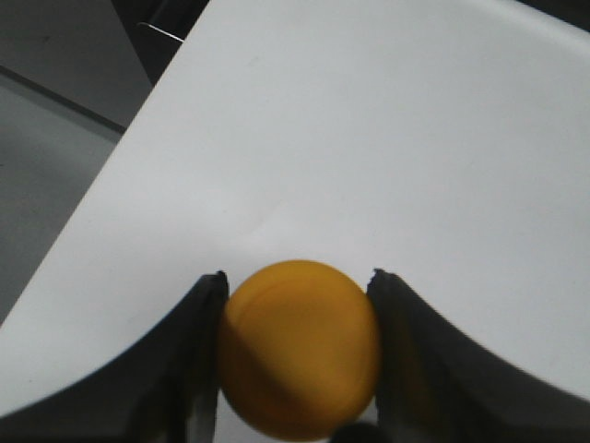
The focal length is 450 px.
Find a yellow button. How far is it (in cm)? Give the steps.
Location: (300, 354)
Endpoints: (218, 350), (379, 350)
Size in pixels = 379 − 218 = 161 px
True size ≈ 3.8 cm
Depth = focal length × true size / size in pixels = 450 × 3.8 / 161 = 10.6 cm
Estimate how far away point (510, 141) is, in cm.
20.7
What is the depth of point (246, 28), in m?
0.22
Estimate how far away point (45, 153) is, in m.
0.96
